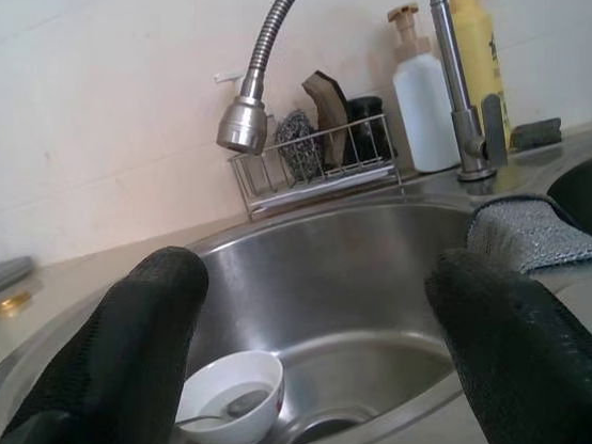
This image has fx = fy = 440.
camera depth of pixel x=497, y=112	393 mm
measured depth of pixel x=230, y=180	621 mm
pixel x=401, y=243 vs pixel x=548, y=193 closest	pixel x=548, y=193
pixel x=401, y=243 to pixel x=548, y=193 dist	149 mm
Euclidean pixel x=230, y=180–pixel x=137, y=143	152 mm
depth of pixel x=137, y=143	634 mm
